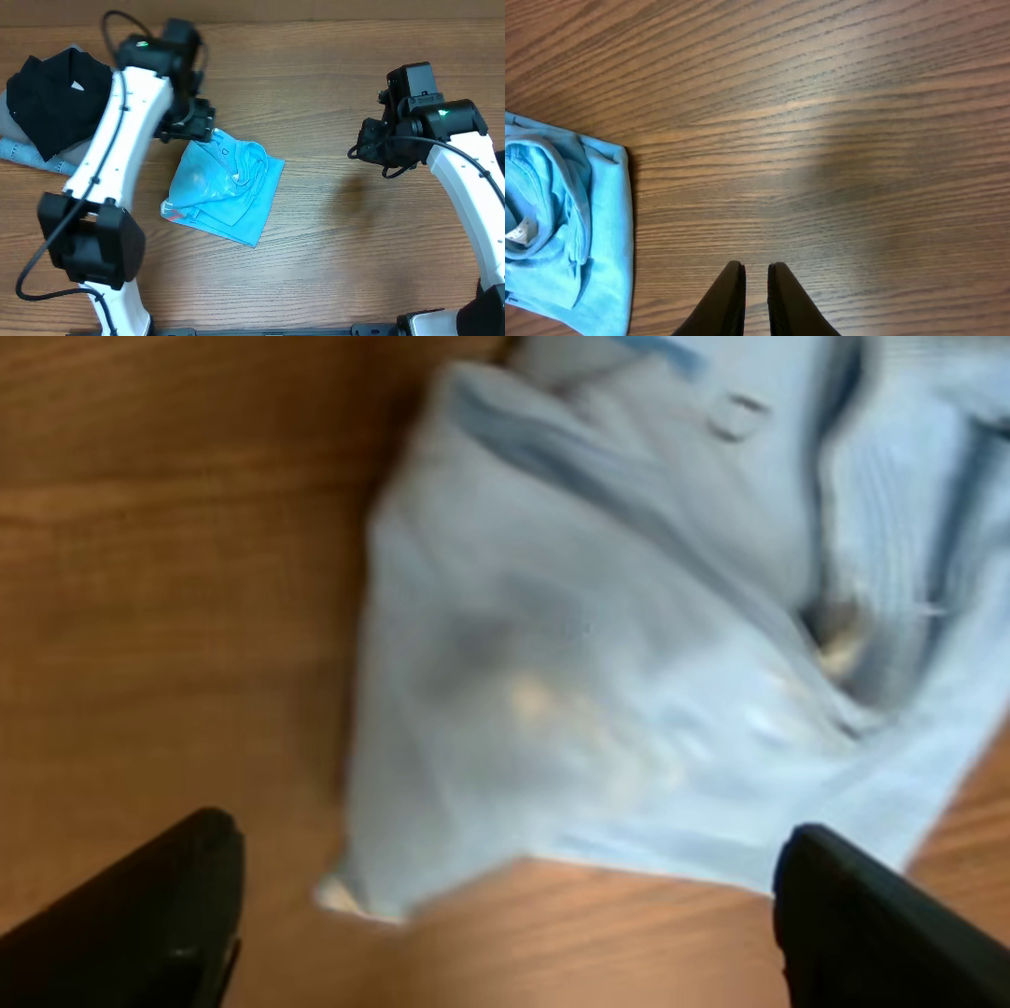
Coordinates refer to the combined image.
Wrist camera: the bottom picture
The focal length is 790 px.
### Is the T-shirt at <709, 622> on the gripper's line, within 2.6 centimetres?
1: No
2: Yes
1: No

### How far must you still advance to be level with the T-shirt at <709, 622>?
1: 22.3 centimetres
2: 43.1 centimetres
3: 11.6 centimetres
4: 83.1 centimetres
3: 11.6 centimetres

